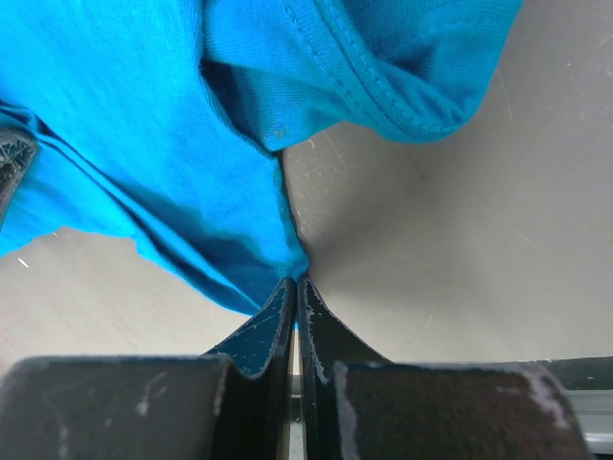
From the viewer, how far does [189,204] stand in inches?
5.42

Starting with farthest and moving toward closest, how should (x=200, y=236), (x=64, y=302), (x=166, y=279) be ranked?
(x=64, y=302)
(x=166, y=279)
(x=200, y=236)

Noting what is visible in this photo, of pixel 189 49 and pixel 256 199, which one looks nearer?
pixel 189 49

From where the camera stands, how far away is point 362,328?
0.15 m

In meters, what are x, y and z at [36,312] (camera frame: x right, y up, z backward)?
(-0.208, -0.061, -0.286)

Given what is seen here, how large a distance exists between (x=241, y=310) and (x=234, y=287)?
0.01 meters

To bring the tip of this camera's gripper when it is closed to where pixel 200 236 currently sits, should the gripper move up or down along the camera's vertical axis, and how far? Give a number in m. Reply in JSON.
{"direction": "up", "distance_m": 0.019}

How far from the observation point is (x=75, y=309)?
255 millimetres

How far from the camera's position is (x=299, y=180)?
12.4 cm

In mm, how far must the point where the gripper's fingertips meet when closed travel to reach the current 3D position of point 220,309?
56

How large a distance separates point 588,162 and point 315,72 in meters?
0.07

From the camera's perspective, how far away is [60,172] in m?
0.15

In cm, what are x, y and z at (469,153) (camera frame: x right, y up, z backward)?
(4.3, 2.1, -9.8)

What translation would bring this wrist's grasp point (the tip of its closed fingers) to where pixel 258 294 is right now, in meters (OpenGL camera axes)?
(-0.016, -0.005, -0.004)

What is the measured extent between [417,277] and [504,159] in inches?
1.91

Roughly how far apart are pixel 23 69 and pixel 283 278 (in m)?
0.11

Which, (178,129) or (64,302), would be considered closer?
(178,129)

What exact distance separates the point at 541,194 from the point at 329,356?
7.0 cm

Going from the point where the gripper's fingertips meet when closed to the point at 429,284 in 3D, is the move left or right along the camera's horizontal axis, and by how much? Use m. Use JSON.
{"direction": "right", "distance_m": 0.046}

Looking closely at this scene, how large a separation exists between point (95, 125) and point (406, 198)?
0.11 meters

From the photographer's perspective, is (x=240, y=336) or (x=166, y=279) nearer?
(x=240, y=336)

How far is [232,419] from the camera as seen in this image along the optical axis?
34 millimetres

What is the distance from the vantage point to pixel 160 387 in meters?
0.03

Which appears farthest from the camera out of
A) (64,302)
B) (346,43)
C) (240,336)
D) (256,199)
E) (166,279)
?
(64,302)

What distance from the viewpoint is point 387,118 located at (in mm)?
72

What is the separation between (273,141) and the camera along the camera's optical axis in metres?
0.11

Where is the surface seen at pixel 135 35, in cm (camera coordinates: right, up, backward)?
(-4.0, 4.7, -8.8)
